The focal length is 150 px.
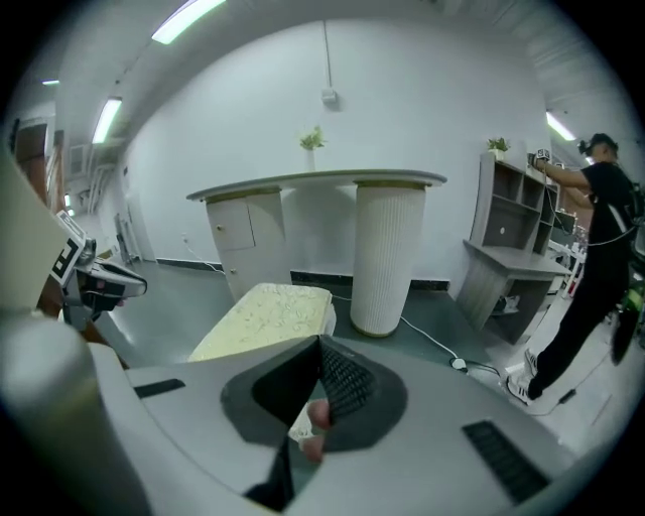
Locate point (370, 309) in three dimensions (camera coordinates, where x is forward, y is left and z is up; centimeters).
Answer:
(67.2, -21.9, -23.7)

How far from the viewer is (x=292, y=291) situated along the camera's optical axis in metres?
0.423

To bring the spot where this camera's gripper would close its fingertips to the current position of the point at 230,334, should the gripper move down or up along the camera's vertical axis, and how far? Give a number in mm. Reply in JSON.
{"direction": "down", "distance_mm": 109}

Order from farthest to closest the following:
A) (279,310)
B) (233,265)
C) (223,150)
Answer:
(223,150), (233,265), (279,310)

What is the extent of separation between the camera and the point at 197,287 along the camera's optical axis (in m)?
1.190

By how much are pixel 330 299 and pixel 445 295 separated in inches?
40.81

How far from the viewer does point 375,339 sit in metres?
0.710

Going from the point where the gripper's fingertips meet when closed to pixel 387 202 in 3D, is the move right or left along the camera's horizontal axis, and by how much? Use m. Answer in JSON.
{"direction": "right", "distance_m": 0.220}

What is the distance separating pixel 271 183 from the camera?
0.476 metres

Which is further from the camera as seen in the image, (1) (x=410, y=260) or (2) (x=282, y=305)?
(1) (x=410, y=260)

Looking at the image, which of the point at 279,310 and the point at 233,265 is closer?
the point at 279,310

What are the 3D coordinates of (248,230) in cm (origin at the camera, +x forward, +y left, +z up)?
(62.0, 32.7, 12.5)

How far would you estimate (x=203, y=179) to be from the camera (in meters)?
1.038

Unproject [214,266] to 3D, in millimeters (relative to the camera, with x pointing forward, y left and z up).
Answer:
(1415, 1158, -81)

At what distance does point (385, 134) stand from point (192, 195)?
1022 mm

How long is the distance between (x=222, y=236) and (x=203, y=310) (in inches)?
28.49

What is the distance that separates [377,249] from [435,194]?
64.7 cm

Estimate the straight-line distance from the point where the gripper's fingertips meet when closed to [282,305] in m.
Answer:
0.287

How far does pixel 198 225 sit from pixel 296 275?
112.7cm

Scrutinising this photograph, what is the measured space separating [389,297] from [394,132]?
91.0 centimetres

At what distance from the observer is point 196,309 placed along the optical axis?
920 mm

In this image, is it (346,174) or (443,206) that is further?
(443,206)

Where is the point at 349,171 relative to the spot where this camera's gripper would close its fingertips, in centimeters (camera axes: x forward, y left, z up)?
(30.4, -8.3, 31.0)

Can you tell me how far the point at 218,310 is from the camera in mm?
925

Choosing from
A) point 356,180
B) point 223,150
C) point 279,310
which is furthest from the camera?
point 223,150

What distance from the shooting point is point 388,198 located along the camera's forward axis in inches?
18.05

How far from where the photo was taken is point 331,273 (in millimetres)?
1127
